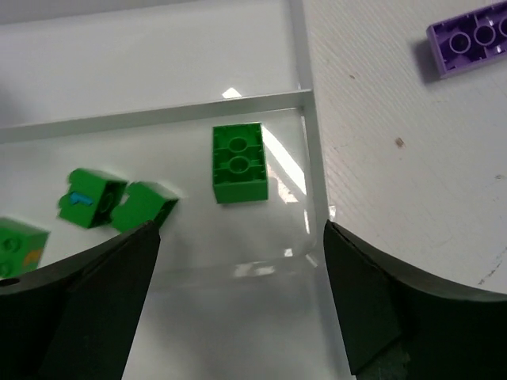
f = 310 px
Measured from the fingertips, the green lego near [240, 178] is 43 mm away.
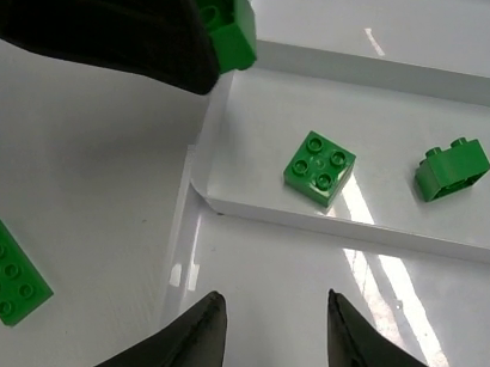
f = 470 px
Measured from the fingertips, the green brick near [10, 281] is 218 mm away.
